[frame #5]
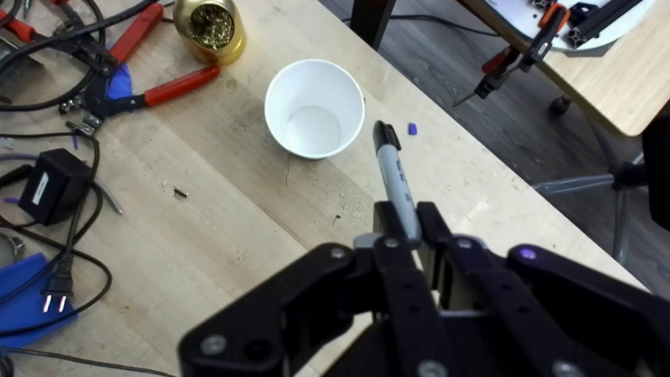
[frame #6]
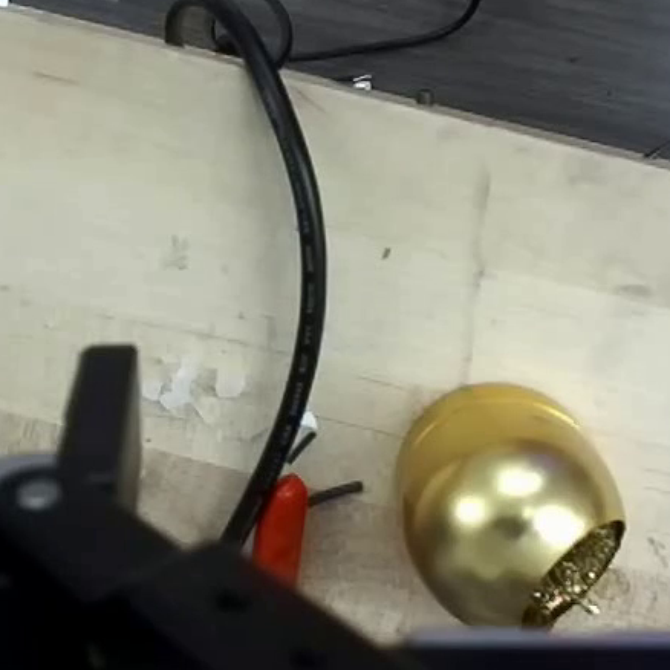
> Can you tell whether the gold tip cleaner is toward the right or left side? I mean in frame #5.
left
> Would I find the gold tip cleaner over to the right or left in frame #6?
right
